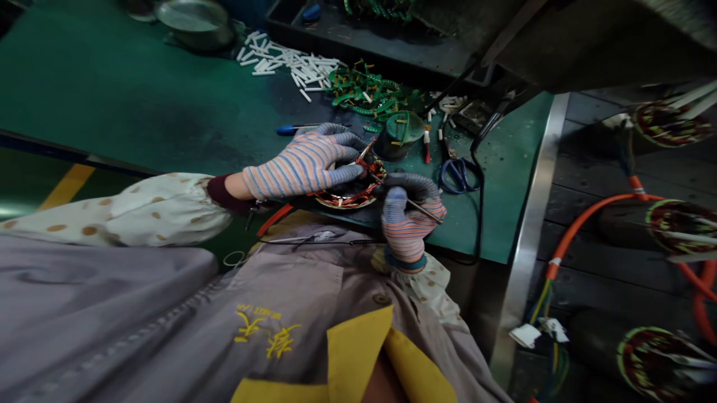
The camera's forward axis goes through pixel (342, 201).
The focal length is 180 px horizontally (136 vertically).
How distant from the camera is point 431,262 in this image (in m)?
0.281

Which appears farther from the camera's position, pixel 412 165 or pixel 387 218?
pixel 412 165

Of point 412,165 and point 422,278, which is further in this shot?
point 412,165

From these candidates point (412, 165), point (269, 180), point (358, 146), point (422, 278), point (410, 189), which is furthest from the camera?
point (412, 165)

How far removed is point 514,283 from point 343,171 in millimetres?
410

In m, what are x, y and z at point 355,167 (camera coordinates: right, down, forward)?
(0.015, -0.053, 0.211)

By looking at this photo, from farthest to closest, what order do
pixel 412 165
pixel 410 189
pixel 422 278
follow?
1. pixel 412 165
2. pixel 422 278
3. pixel 410 189

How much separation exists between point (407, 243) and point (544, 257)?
337mm

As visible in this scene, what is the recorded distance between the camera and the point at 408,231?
0.695 feet

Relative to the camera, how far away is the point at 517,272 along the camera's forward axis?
1.071 ft

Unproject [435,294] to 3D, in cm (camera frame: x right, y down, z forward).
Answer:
(14.1, 18.9, 27.3)

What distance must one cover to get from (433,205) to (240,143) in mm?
340

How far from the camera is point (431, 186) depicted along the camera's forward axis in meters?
0.189

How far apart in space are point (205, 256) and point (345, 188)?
0.770 feet

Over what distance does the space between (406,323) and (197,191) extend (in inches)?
11.46

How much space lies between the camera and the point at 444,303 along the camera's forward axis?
0.303 metres

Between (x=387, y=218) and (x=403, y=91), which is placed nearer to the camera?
(x=387, y=218)

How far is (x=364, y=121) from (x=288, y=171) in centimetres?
25.4

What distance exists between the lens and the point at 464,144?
0.352 meters

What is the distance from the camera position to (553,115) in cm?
37.9

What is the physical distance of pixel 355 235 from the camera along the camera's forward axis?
406mm

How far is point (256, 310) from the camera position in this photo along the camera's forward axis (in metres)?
0.157

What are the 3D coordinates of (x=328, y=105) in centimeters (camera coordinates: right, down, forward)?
(-2.8, -24.4, 34.0)
